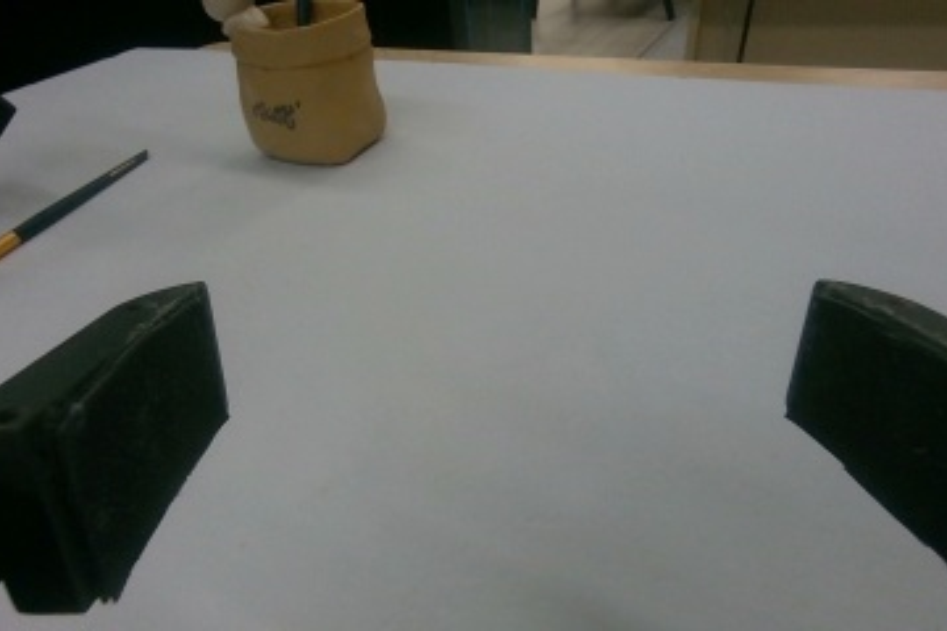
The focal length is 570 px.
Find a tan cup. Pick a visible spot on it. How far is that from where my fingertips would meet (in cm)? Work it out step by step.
Where the fingertips would meet: pixel (510, 348), depth ≈ 11.2 cm
Tan cup: pixel (311, 103), depth ≈ 31.4 cm
Ahead = object depth - fingertip depth = 31.4 - 11.2 = 20.2 cm
Right of the fingertips ≈ -9.3 cm
Down from the fingertips ≈ -12.3 cm
Total distance = √(ahead² + right² + down²) = √(20.2² + (-9.3)² + (-12.3)²) = 25.4 cm
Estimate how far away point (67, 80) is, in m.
0.570
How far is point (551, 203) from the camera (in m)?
0.275
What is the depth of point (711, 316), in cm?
20.0
